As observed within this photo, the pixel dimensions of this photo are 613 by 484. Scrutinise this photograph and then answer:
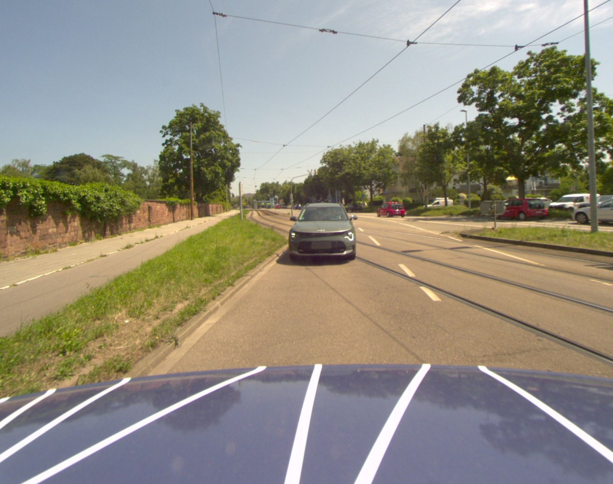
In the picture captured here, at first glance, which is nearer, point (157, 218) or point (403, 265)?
point (403, 265)

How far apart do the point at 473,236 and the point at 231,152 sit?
4387 centimetres

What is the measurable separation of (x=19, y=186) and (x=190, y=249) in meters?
5.23

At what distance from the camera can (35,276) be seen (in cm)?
831

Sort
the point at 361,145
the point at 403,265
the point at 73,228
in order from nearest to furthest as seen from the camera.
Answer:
the point at 403,265, the point at 73,228, the point at 361,145

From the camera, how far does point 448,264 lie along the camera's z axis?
812 cm

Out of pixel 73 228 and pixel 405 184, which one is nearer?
pixel 73 228

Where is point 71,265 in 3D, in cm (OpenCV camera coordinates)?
(-681, 63, 970)

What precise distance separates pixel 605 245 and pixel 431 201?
43852 mm

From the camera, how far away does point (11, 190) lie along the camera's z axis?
9618 mm

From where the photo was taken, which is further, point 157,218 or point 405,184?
point 405,184

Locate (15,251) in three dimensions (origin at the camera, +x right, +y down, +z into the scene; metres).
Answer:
(-8.86, 0.22, 10.23)

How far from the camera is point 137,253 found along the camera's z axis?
11912 mm

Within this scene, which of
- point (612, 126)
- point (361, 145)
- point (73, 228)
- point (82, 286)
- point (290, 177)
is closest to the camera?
point (82, 286)

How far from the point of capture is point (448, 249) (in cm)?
1049

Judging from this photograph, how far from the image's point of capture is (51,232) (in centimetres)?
1203

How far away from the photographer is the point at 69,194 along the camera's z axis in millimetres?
12246

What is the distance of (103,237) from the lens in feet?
52.5

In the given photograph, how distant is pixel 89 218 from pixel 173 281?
34.1ft

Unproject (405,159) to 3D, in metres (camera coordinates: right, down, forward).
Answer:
(16.19, -13.31, 49.80)

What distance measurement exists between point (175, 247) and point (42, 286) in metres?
5.92

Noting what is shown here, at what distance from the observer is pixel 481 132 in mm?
22522

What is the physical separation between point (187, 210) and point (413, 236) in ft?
89.1
